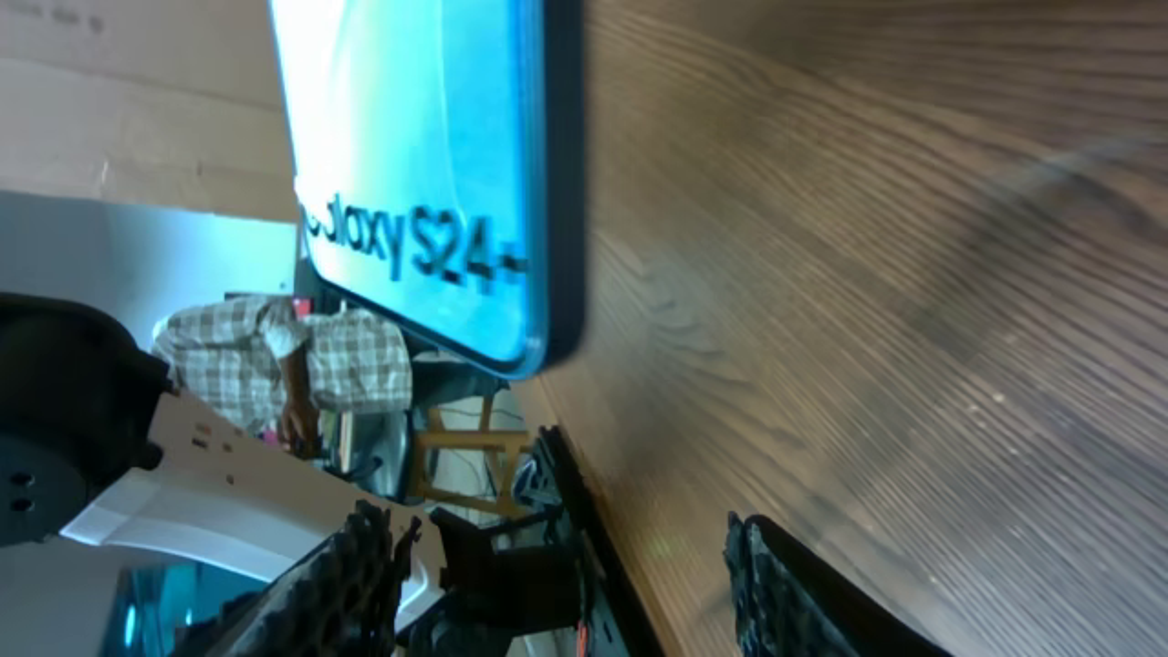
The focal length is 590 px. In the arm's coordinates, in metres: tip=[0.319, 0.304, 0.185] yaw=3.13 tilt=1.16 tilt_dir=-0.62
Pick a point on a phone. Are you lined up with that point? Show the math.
Phone: at (435, 84)
Going straight down, the gripper lands at: (1127, 473)
Error right in the image ≈ 0.024 m (measured in the arm's xy plane; from this camera angle, the point appears left of the landing spot)
Error up in the image ≈ 0.057 m
Image right, in the arm's axes = (cos(yaw), sin(yaw)) = (cos(3.13), sin(3.13)) = (-1.000, 0.012)
Image up, in the arm's axes = (-sin(yaw), cos(yaw)) = (-0.012, -1.000)
Move = error right × image right + error up × image up = 0.024 × (-1.000, 0.012) + 0.057 × (-0.012, -1.000) = (-0.025, -0.057) m
New position = tip + move = (0.319, 0.304) + (-0.025, -0.057) = (0.294, 0.247) m
Length of the move = √((-0.025)² + (-0.057)²) = 0.062 m
Lined up (within 0.02 m)? 0.062 ≥ 0.02, so no
